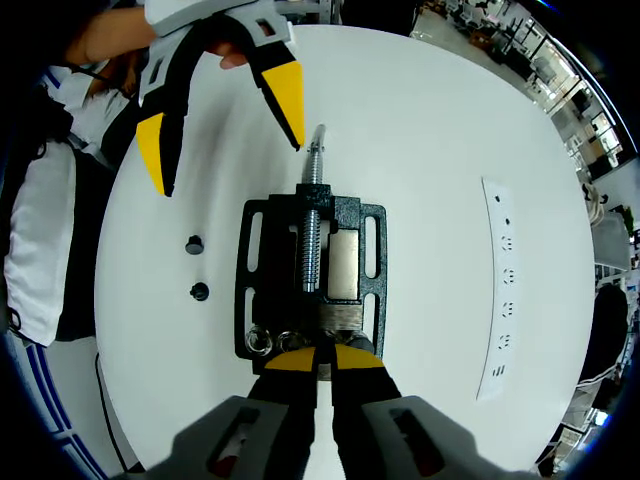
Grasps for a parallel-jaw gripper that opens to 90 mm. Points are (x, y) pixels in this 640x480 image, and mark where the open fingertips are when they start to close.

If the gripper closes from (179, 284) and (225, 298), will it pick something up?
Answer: Yes

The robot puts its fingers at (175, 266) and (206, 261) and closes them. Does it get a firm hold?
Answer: No

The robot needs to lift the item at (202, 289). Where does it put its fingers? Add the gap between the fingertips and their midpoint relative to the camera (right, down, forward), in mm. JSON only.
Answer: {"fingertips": [[191, 275], [210, 308]], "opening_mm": 39, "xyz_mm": [-123, 45, 182]}

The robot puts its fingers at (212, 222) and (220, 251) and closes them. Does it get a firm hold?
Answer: No

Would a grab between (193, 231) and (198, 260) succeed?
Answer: Yes

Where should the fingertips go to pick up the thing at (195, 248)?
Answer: [[192, 219], [202, 272]]

